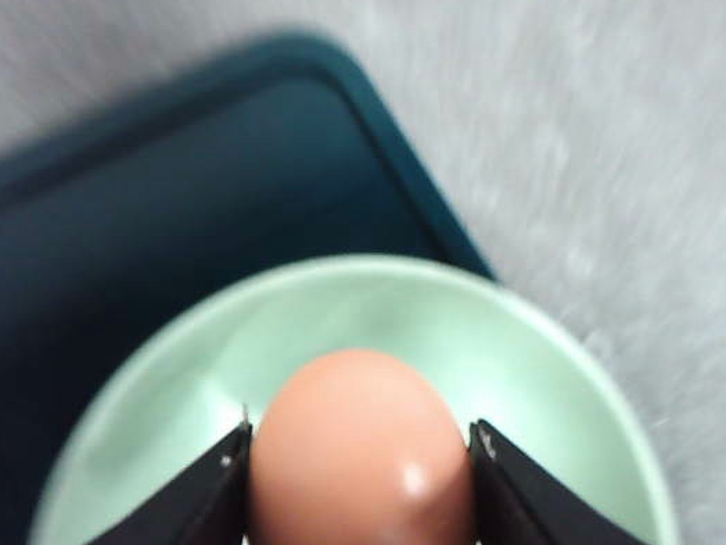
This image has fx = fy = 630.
<question>How big is the depth gap between the spot at pixel x=47, y=144 and the spot at pixel x=301, y=488?
(A) 8.0 in
(B) 3.7 in</question>
<answer>B</answer>
<question>How far from the camera would you say the spot at pixel x=241, y=372 is?
(A) 6.2 in
(B) 4.3 in</question>
<answer>A</answer>
<question>Depth reading at the green bowl seen at x=370, y=305?
(A) 6.2 in
(B) 3.6 in</question>
<answer>A</answer>
<question>In three-dimensional space, how far apart are the green bowl seen at x=370, y=305 and the spot at pixel x=301, y=488?
(A) 9.9 in
(B) 2.6 in
(C) 5.0 in</question>
<answer>B</answer>
<question>what depth is the spot at pixel x=197, y=67 at
(A) 8.1 in
(B) 4.6 in</question>
<answer>A</answer>
